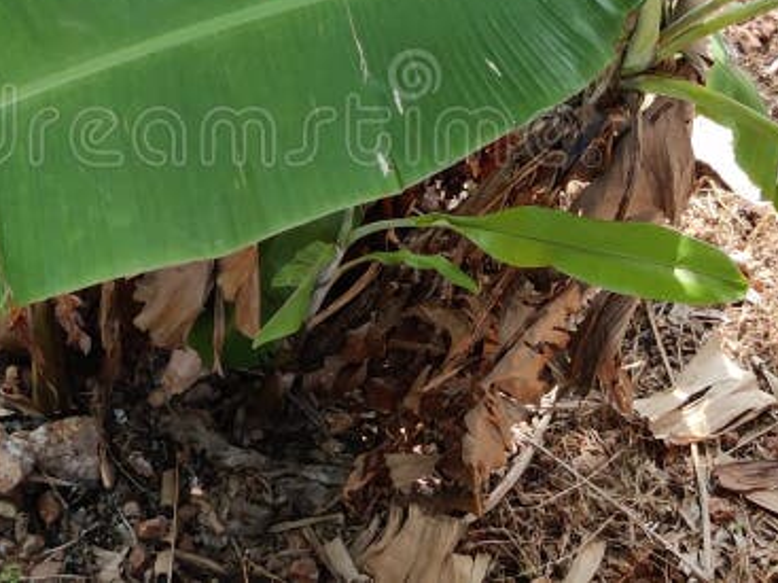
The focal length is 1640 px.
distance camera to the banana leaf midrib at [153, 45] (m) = 1.51
